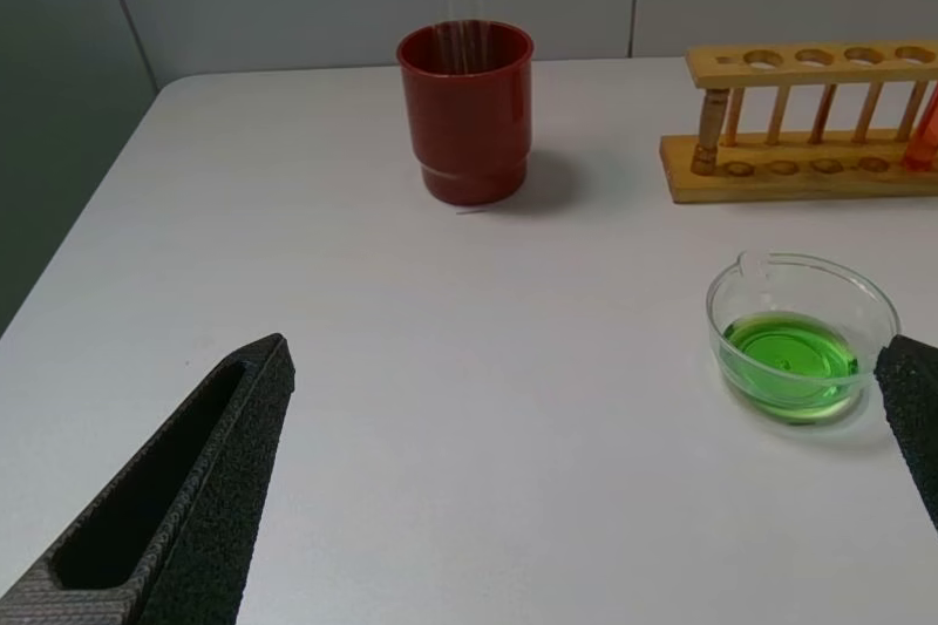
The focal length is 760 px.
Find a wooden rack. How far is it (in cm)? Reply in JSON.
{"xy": [732, 165], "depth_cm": 49.4}
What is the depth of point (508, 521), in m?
0.327
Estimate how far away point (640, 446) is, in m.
0.354
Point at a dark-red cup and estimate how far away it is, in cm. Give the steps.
Position in the image: (466, 107)
Edges: (407, 113), (529, 113)
Size in the image = 529 - 407 = 122 px
Real size: about 7.4 cm
Depth = focal length * real size / size in the image = 760 * 7.4 / 122 = 46.1 cm
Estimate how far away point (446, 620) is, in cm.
29.8
